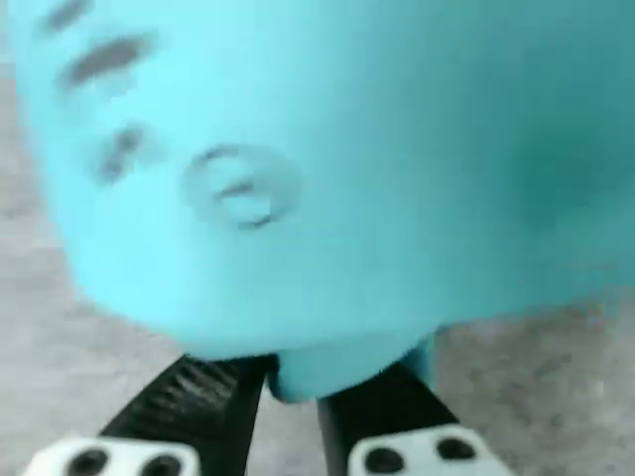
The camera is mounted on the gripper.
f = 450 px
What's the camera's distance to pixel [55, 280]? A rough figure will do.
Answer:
About 0.13 m from the camera.
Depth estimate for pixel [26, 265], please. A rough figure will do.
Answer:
The depth is 0.12 m.
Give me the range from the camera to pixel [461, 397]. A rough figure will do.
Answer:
Close to 0.14 m.
